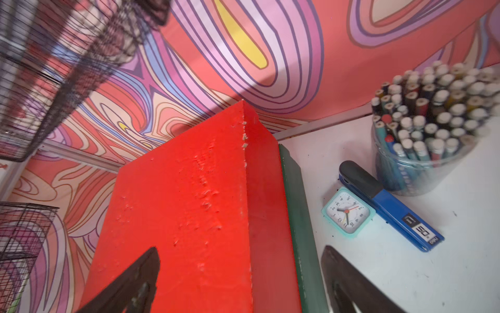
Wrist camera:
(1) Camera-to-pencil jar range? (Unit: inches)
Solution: 8.6 inches
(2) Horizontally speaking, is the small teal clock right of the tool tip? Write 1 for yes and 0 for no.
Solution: 1
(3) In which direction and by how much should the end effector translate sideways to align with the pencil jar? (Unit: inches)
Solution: 8.1 inches to the right
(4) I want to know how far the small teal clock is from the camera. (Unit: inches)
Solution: 11.7 inches
